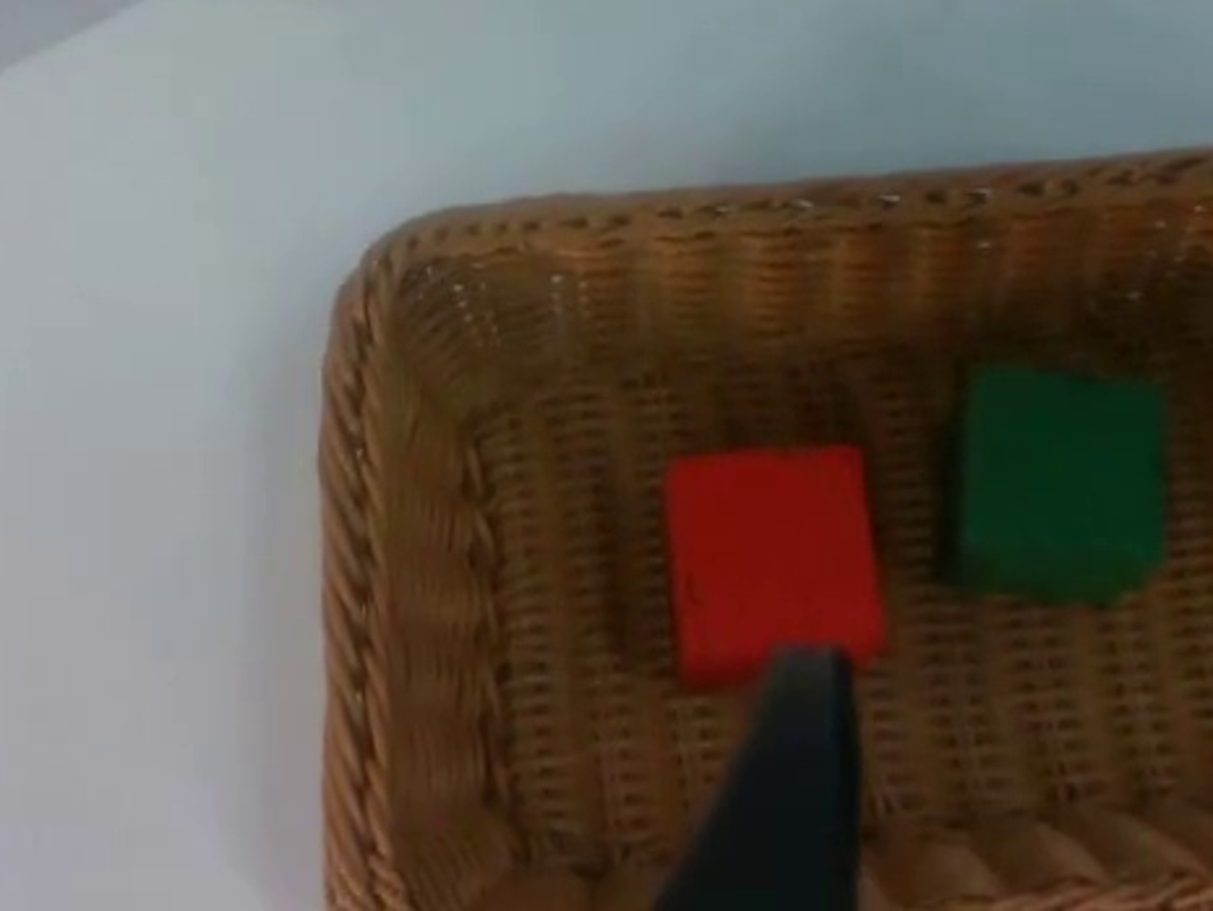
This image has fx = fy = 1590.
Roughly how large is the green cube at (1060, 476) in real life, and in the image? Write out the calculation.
Real size ≈ 6.4 cm
Edge pixels: (1053, 602), (1067, 372)
Apparent size = sqrt((1067 - 1053)^2 + (602 - 372)^2) = 230 px
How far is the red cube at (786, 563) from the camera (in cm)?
38.6
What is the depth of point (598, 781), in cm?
41.3
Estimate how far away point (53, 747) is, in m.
0.419
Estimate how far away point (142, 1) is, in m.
0.505
